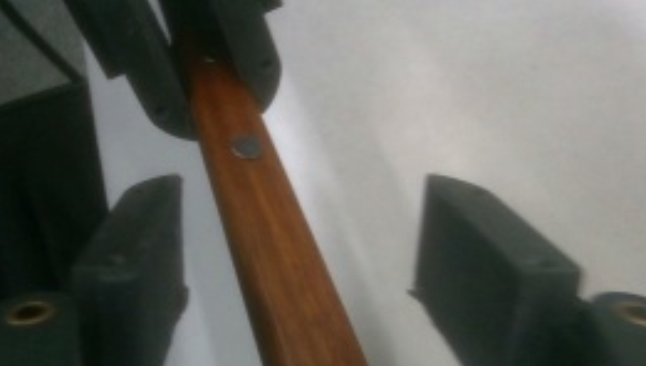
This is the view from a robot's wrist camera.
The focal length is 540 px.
Q1. Could you tell me how far apart pixel (196,11) and pixel (459,154) really are, in centimeters? Just the number.
A1. 9.0

Q2. Tell me how far it is between pixel (87,295) and pixel (394,260). Give it in centimeters. Just the number.
A2. 10.3

Q3. Estimate depth: pixel (459,154). Give it in centimeters. Just the number.
A3. 16.7

Q4. Please identify which of pixel (196,11) and pixel (87,295) is nearest the camera.
A4. pixel (87,295)

Q5. how far pixel (248,211) from pixel (216,132)
Give it in centimeters. Just the number.
A5. 2.2

Q6. Range to pixel (216,132), in centimeters? Just the number.
A6. 10.9

Q7. Is pixel (394,260) further away from the camera than pixel (248,211)? True or false?
A7. true

Q8. Check: pixel (97,307) nearer than 20 cm to camera? True or false?
A8. true

